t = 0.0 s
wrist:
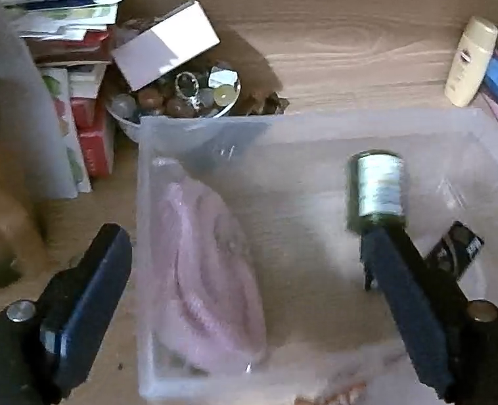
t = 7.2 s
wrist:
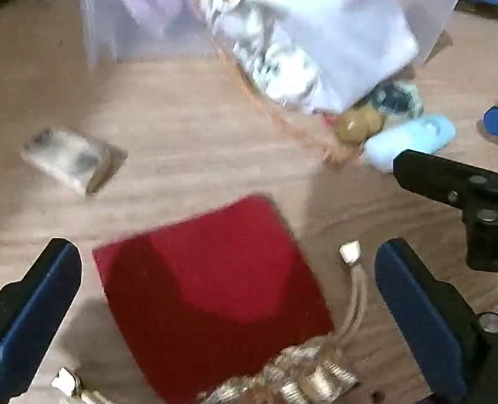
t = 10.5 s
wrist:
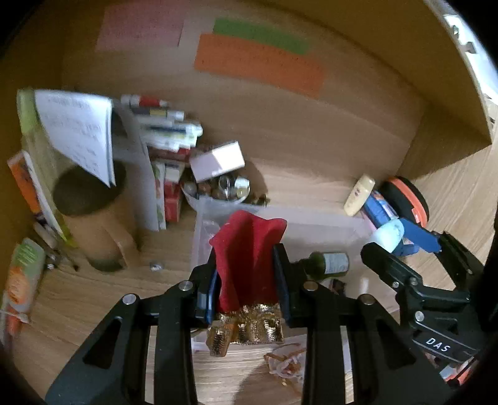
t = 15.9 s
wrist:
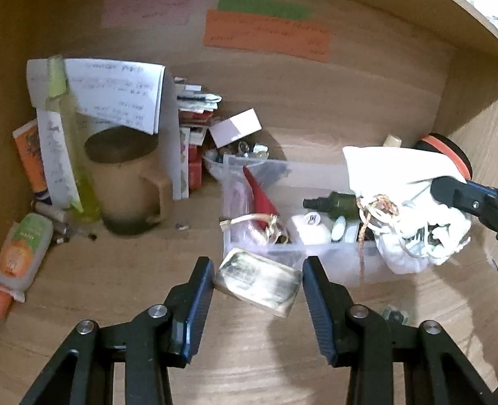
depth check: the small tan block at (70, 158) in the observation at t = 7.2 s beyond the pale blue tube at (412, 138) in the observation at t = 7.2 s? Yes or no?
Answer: No
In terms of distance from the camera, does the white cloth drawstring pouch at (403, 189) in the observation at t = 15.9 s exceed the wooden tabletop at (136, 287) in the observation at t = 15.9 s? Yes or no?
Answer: No
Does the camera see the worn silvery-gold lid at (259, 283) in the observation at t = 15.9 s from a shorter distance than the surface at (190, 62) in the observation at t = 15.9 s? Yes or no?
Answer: Yes
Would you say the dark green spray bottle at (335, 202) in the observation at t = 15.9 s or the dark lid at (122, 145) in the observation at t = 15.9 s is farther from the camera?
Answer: The dark green spray bottle
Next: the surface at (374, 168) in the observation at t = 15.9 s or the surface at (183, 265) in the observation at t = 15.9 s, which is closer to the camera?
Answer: The surface at (374, 168) in the observation at t = 15.9 s
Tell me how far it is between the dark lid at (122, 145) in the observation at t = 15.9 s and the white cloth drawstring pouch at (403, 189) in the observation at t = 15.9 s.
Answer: 264 mm
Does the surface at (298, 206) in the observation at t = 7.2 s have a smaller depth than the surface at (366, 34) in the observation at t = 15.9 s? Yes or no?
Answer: Yes
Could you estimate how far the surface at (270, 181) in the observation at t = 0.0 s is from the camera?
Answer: 298 mm
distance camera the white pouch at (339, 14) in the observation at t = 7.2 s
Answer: 165 mm
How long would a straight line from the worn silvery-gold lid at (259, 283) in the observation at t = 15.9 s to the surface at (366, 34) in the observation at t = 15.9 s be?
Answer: 460 mm
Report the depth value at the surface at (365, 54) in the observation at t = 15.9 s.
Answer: 369 mm
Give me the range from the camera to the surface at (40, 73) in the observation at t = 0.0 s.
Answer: 214 mm
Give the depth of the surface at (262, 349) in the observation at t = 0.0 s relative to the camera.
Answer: 198 mm
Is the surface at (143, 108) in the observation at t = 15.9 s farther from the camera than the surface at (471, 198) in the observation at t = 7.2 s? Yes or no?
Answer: Yes
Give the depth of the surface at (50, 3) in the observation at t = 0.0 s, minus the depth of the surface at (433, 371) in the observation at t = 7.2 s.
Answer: 128 mm
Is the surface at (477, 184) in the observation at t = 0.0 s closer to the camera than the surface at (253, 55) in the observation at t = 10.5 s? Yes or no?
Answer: No
